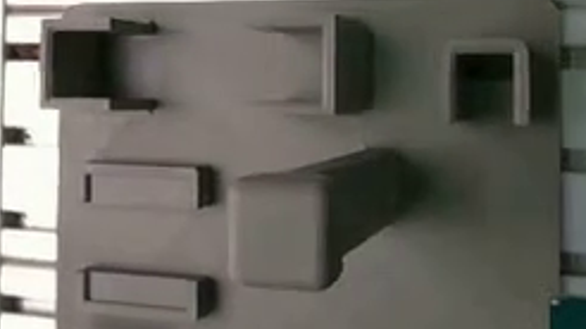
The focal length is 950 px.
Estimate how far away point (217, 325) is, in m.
0.367
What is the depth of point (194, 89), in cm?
37.6
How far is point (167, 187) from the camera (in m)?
0.368
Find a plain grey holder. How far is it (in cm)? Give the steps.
Location: (296, 218)
Edges: (315, 165), (321, 289)
Span in pixels = sqrt((321 - 315)^2 + (289 - 165)^2) = 124 px
Actual span: about 3.1 cm
Depth = focal length * actual span / span in pixels = 950 * 3.1 / 124 = 23.8 cm
